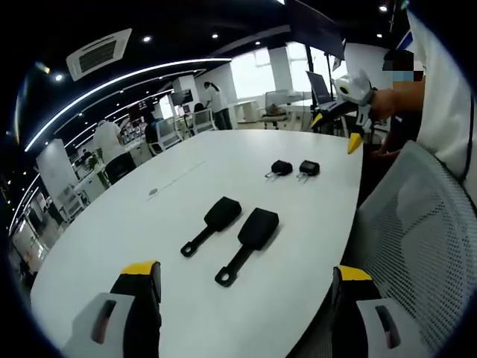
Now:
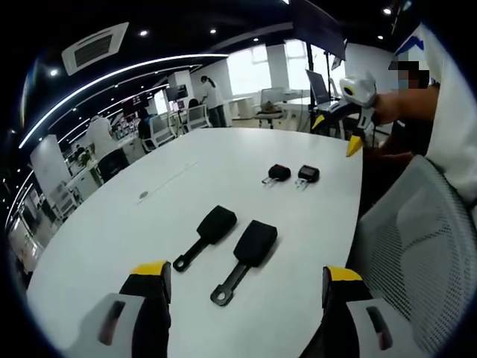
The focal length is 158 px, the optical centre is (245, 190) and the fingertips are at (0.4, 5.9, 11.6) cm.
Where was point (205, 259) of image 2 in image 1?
[211, 245]
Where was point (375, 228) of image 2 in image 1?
[373, 216]
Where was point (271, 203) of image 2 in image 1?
[274, 195]
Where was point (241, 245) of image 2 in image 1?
[244, 230]
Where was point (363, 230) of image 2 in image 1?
[361, 218]
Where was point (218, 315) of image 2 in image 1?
[222, 295]
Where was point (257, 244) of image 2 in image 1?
[260, 229]
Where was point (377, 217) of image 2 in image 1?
[374, 205]
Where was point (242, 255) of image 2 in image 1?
[246, 240]
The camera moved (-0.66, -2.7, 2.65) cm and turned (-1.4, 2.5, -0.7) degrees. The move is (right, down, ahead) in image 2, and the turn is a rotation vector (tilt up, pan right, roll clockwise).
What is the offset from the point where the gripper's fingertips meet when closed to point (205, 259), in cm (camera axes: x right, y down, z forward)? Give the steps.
In image 1: (211, 245)
Lens distortion: too large to triangulate
Depth ≈ 26.1 cm
Right of the camera ≈ -7.4 cm
Down from the camera ≈ 12.6 cm
Offset = (right, down, depth) - fingertips = (-7.4, 12.6, 26.1) - (0.4, 5.9, 11.6) = (-7.8, 6.7, 14.5) cm
If I closed now, would that point be between the fingertips? no
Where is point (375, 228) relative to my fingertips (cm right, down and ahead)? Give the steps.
In image 1: (373, 216)
Lens distortion: too large to triangulate
Depth ≈ 20.7 cm
Right of the camera ≈ 23.2 cm
Down from the camera ≈ 6.8 cm
Offset = (right, down, depth) - fingertips = (23.2, 6.8, 20.7) - (0.4, 5.9, 11.6) = (22.8, 0.9, 9.1) cm
If I closed now, would that point be between the fingertips? no
